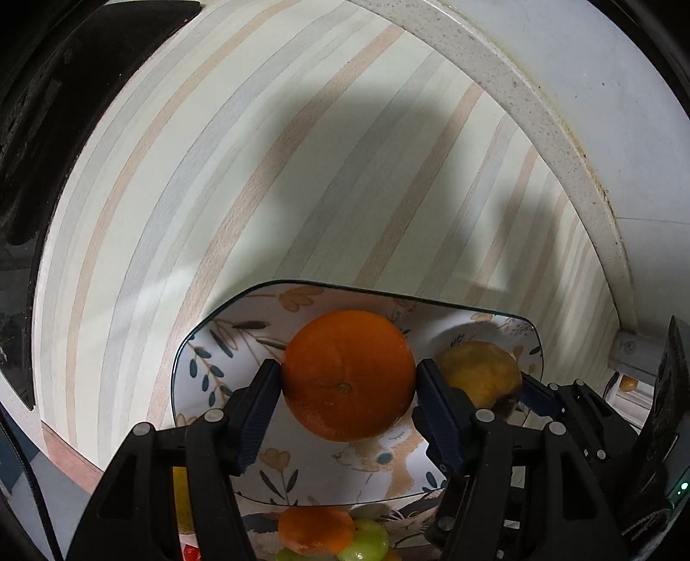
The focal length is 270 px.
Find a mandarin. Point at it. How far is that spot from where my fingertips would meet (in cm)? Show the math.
Where the fingertips would meet: pixel (346, 362), depth ≈ 13.1 cm
Mandarin: pixel (348, 365), depth ≈ 10.2 cm
Ahead = object depth - fingertip depth = 10.2 - 13.1 = -2.9 cm
Right of the fingertips ≈ 0.1 cm
Down from the fingertips ≈ -0.6 cm
Total distance = sqrt(ahead^2 + right^2 + down^2) = sqrt((-2.9)^2 + 0.1^2 + (-0.6)^2) = 3.0 cm
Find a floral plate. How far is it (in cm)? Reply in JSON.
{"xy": [300, 468], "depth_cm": 15.4}
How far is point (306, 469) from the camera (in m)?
0.155
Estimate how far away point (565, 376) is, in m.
0.245
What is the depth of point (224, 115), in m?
0.118
